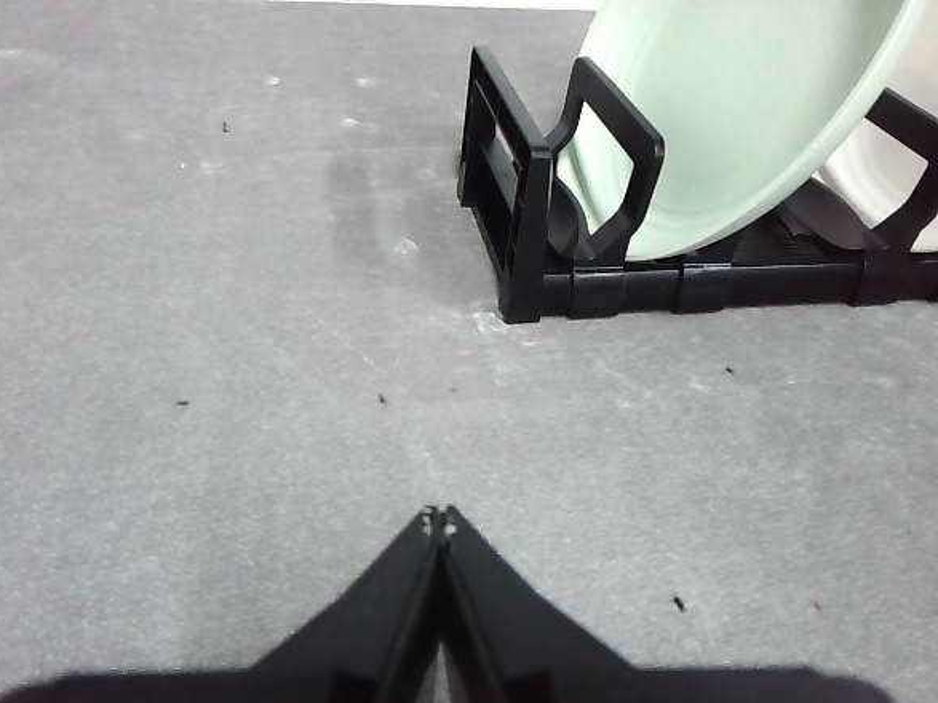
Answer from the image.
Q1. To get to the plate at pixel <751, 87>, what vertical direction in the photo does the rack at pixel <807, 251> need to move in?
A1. up

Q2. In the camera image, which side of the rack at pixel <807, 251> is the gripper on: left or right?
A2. left

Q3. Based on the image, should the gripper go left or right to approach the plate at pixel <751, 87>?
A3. right

